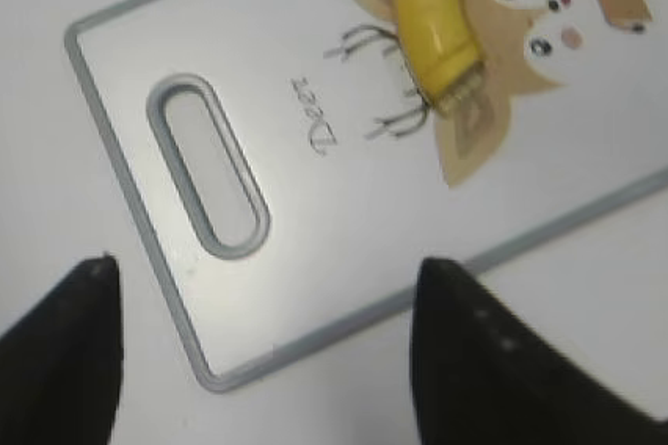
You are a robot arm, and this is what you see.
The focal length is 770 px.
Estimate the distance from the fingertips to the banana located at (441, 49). about 29.6 cm
